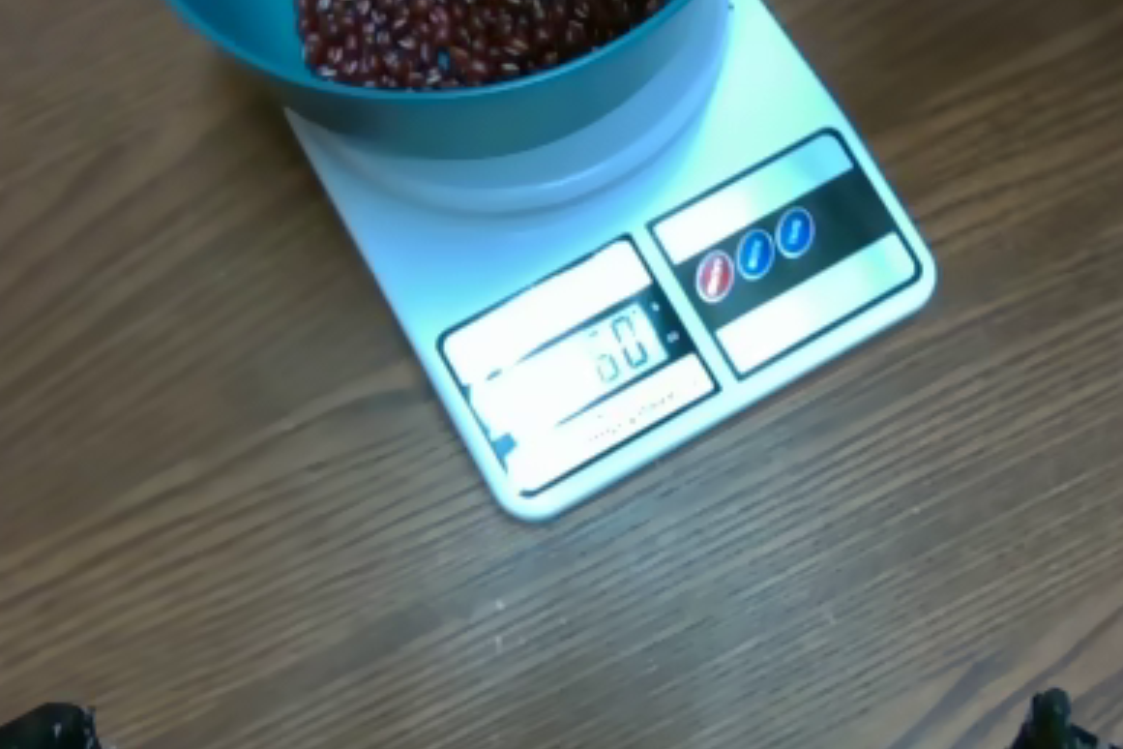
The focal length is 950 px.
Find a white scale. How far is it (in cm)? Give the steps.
Pixel: (628, 274)
Opposite edges: (403, 327), (824, 93)
Apparent span = sqrt((824 - 403)**2 + (327 - 93)**2) = 482 px
Real span ~ 15.0 cm
Depth = focal length * real span / apparent span = 950 * 15.0 / 482 = 29.6 cm
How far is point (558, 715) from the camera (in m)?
0.275
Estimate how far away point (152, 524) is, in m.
0.293
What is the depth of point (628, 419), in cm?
27.9
